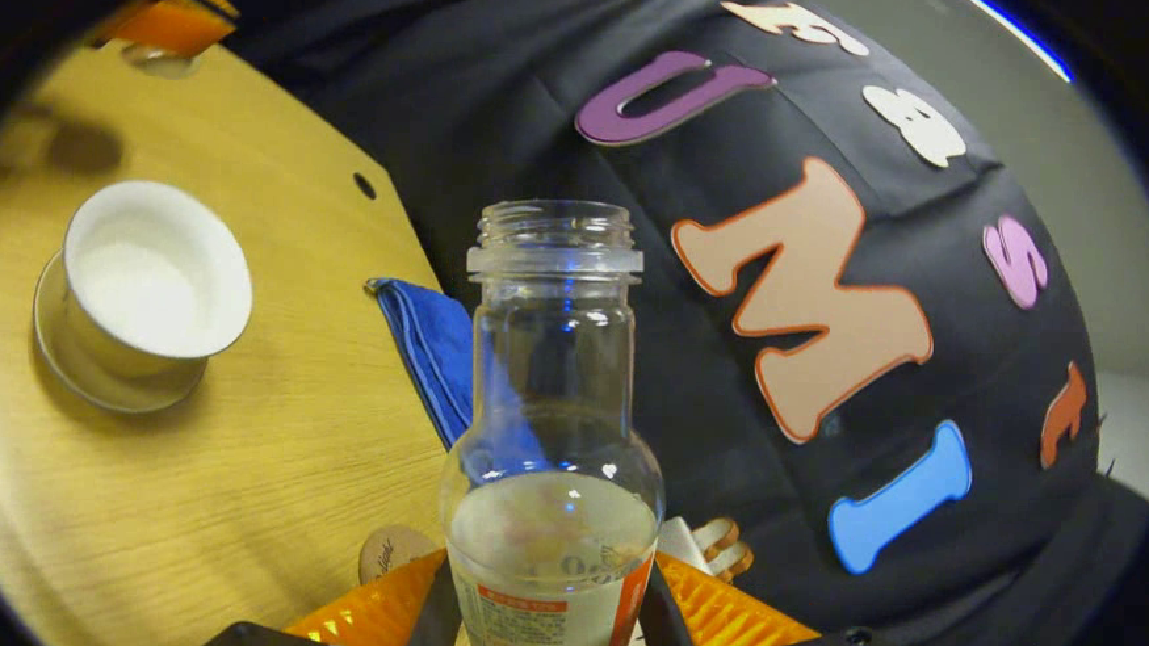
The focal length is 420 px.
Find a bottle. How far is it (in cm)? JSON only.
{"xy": [548, 477], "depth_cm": 9.2}
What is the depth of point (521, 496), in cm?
9.1
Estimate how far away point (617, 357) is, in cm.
9.5
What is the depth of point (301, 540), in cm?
17.7
